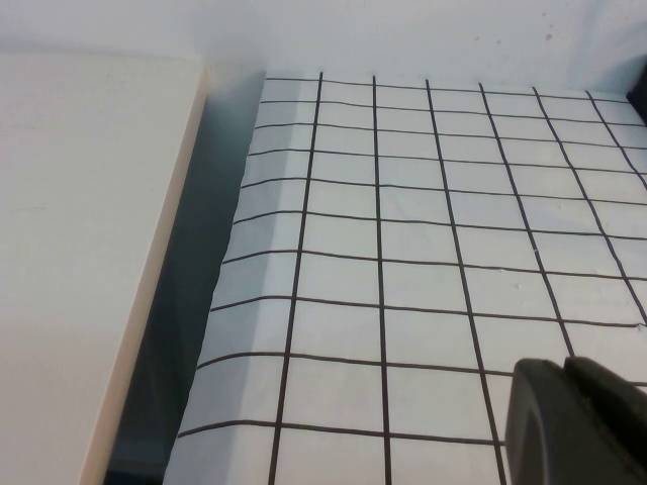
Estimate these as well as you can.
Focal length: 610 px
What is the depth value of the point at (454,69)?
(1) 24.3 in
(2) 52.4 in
1
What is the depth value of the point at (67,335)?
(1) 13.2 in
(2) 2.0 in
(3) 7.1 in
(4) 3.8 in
1
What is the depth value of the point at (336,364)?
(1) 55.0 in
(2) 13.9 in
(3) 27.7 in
2
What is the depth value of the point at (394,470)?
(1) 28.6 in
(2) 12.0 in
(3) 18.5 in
2
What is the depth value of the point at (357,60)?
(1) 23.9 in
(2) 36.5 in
1
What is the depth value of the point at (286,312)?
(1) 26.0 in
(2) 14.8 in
2
